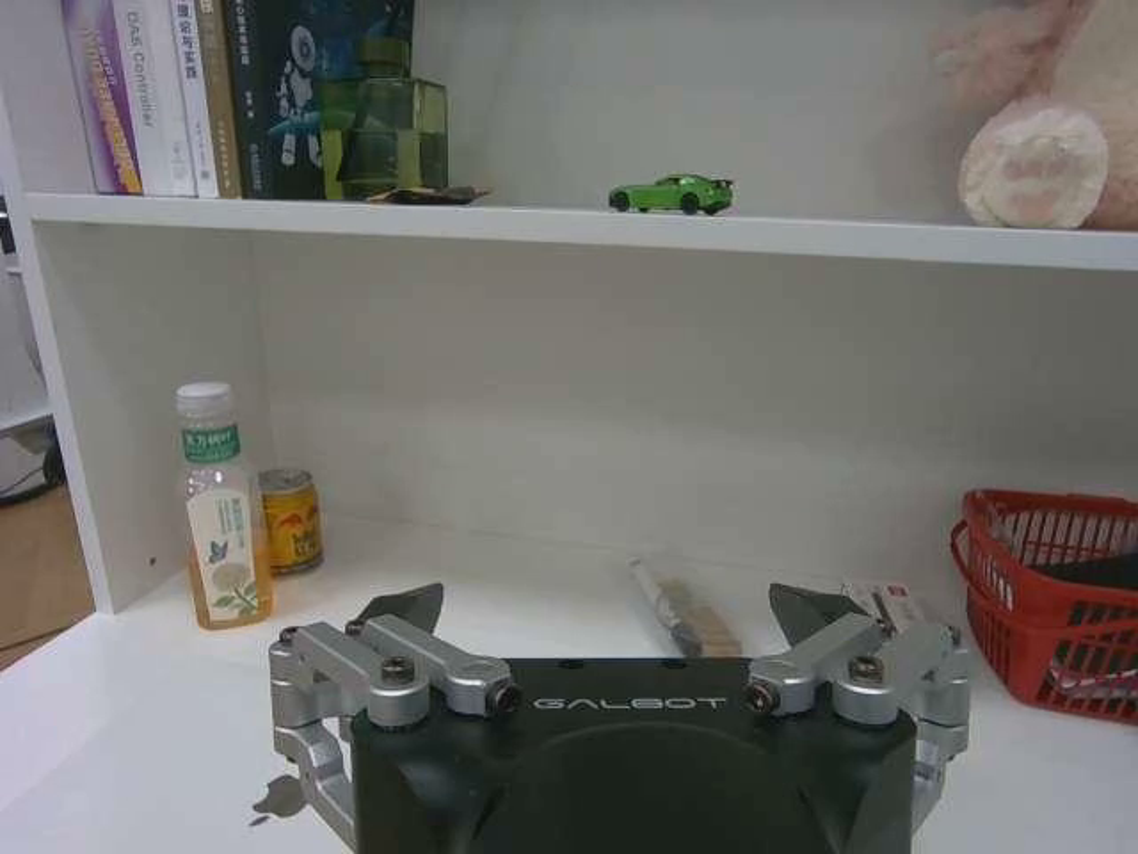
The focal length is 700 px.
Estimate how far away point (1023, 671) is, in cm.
51.7
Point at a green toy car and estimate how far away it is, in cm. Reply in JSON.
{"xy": [689, 194], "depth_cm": 43.8}
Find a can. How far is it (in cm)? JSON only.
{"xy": [287, 488], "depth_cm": 64.8}
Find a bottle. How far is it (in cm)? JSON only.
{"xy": [232, 582], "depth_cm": 57.4}
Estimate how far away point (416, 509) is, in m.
0.783
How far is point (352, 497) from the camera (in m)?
0.797
